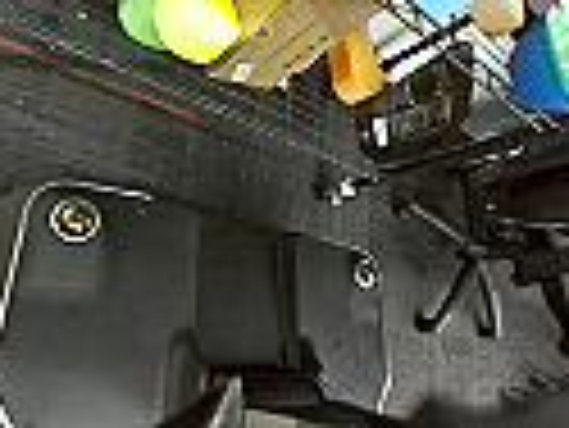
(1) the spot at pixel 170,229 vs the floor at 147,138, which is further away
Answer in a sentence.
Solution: The floor at 147,138 is deeper.
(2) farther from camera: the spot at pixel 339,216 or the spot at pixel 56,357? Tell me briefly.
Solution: Probably the spot at pixel 339,216.
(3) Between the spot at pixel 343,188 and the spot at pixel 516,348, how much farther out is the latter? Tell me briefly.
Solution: Estimated 23.9 inches.
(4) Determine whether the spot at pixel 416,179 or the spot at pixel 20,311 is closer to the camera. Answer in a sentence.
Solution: The spot at pixel 20,311 is closest.
